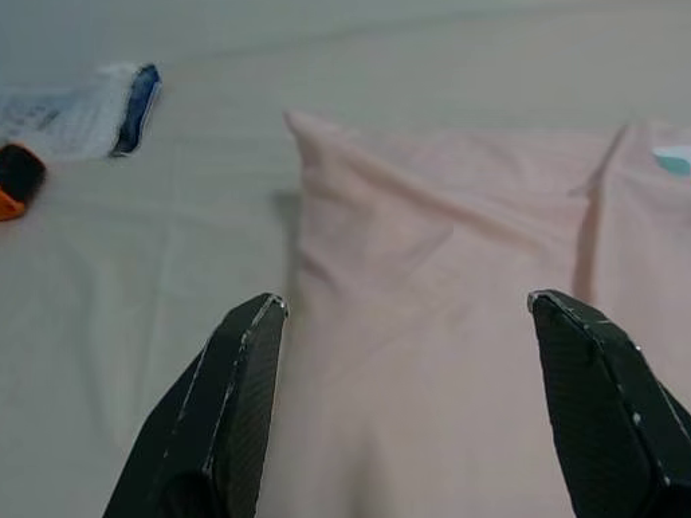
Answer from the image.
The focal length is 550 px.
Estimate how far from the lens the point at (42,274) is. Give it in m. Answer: 0.608
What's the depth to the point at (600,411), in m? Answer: 0.078
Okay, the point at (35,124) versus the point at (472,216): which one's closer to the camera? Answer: point at (472,216)
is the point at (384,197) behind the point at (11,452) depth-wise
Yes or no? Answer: no
